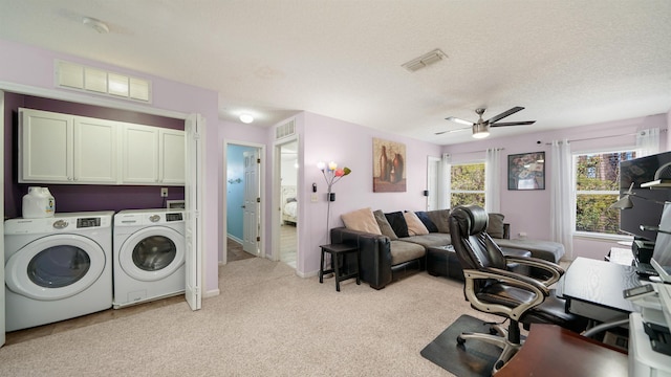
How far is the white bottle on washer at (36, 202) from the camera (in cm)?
225.0
